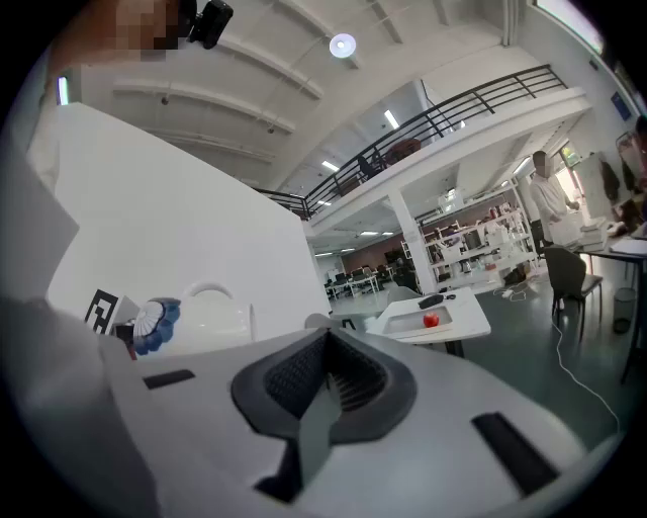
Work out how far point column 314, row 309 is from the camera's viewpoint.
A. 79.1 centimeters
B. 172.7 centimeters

B

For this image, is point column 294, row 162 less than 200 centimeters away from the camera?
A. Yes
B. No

B

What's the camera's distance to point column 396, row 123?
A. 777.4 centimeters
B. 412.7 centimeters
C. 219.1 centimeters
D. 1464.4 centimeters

B

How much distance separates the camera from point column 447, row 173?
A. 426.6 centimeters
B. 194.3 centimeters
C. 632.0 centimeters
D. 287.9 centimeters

D

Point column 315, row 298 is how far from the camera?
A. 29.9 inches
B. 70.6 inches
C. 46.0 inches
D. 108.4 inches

B

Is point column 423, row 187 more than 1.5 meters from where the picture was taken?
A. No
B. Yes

B

